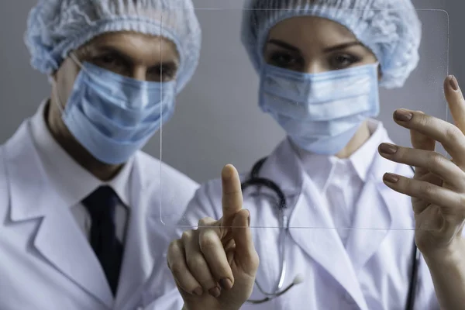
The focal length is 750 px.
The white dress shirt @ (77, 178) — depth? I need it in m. Roughly 0.961 m from the viewpoint.
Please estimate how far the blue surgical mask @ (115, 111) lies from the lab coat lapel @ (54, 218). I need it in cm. About 15.5 cm, straight-line.
